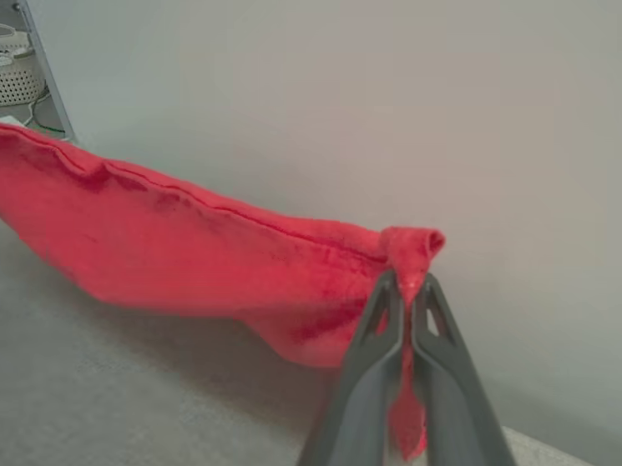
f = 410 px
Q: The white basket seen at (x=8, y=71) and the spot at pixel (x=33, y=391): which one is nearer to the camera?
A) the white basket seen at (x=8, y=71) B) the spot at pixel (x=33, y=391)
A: B
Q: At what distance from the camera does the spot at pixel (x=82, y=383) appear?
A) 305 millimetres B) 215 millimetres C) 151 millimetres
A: A
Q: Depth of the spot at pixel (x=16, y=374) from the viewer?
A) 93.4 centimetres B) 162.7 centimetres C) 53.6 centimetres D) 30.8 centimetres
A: D
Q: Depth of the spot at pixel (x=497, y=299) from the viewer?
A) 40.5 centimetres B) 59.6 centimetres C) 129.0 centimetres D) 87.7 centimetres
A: A
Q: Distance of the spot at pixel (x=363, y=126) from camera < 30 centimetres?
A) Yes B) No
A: B
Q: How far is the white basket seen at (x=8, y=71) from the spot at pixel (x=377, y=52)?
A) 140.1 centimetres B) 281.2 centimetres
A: A
